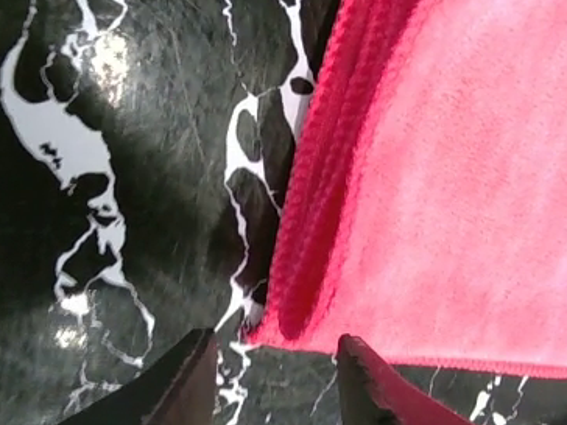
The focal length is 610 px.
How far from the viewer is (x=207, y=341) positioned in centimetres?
12.9

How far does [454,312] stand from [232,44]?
0.107 meters

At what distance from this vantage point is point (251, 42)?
0.157 m

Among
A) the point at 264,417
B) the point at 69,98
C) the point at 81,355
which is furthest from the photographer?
the point at 264,417

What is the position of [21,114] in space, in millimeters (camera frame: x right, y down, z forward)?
(-59, -22, 138)

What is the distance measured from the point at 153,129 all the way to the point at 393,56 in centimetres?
6.1

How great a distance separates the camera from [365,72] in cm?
15.8

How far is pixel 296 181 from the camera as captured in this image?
171mm

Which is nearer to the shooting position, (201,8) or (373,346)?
(201,8)

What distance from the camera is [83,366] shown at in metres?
0.164

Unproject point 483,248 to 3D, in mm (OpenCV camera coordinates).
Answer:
(64, 12, 193)

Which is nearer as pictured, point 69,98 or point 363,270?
point 69,98

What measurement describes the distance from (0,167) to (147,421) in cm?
8.2

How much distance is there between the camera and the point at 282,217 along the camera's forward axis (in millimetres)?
174

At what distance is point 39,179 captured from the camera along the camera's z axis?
144 millimetres

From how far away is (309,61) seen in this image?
0.167m

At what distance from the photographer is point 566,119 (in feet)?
0.638

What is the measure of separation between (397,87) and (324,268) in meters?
0.050

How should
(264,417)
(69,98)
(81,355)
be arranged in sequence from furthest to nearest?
(264,417)
(81,355)
(69,98)

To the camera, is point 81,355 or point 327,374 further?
point 327,374

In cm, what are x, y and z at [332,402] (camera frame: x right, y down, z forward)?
(1.8, 6.8, 21.3)

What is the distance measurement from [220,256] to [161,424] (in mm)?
92

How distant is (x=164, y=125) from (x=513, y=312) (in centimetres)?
13.5
